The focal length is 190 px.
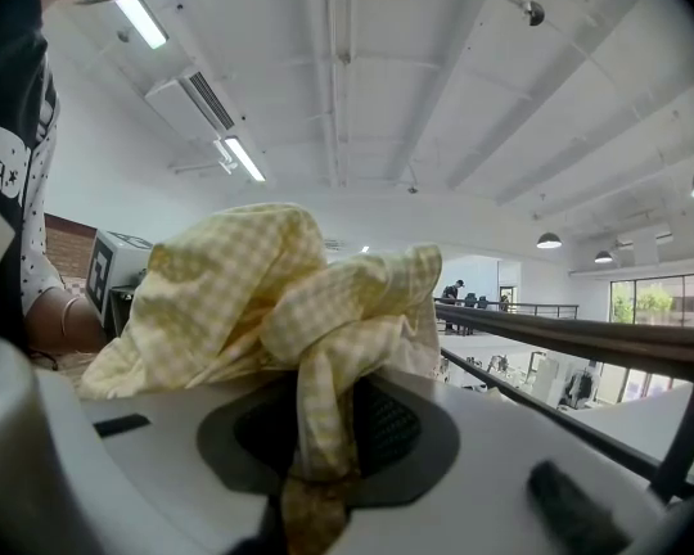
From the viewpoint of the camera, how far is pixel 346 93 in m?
1.91

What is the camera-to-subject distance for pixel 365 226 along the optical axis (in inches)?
186.55

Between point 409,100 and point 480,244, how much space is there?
13.295ft

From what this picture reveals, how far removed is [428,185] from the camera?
4560 millimetres

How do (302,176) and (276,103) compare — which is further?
(302,176)

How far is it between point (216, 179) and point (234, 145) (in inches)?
86.55

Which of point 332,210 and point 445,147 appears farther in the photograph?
point 332,210

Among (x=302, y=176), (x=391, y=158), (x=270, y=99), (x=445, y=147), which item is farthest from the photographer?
(x=302, y=176)

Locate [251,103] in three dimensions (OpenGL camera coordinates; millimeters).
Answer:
(-1365, 2569, -2051)

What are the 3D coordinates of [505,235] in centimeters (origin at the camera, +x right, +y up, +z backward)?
(451.2, 114.3, -464.7)

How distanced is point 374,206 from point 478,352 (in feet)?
15.07

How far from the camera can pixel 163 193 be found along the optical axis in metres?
2.49

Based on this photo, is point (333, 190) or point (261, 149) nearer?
point (261, 149)

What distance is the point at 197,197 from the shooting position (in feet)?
11.09

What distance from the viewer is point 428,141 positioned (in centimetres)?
300.8

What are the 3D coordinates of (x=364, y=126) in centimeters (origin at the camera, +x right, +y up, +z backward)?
(32.8, 251.6, -274.4)

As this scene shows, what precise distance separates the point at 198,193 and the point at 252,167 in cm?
175.3

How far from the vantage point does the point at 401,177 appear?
4151 mm

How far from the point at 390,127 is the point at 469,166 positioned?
200.6 centimetres

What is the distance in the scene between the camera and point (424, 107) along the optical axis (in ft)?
7.24

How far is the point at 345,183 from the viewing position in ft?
14.04

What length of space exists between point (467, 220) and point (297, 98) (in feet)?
15.63

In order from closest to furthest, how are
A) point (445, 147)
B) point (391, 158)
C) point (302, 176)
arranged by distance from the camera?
1. point (445, 147)
2. point (391, 158)
3. point (302, 176)
